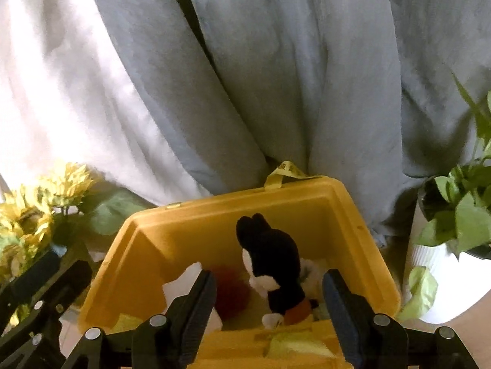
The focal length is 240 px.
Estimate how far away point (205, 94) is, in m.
0.209
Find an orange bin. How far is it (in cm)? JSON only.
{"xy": [157, 242], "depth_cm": 31.2}
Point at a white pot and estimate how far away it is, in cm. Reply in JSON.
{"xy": [465, 279], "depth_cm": 15.4}
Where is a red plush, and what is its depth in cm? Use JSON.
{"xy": [232, 291], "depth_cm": 30.2}
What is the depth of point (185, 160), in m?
0.356
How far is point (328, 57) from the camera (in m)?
0.169
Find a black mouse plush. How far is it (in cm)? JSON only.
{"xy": [270, 255], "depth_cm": 21.1}
